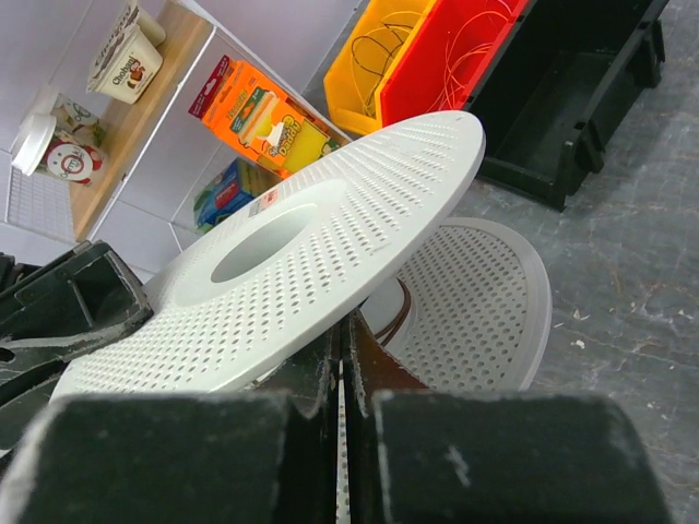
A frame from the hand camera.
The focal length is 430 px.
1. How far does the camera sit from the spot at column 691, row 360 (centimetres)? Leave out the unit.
31.1
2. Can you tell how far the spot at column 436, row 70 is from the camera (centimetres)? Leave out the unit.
52.5
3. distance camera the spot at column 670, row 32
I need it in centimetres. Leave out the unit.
39.3
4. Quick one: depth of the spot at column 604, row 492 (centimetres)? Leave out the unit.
2.9
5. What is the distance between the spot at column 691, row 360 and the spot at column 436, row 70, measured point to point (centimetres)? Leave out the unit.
40.3
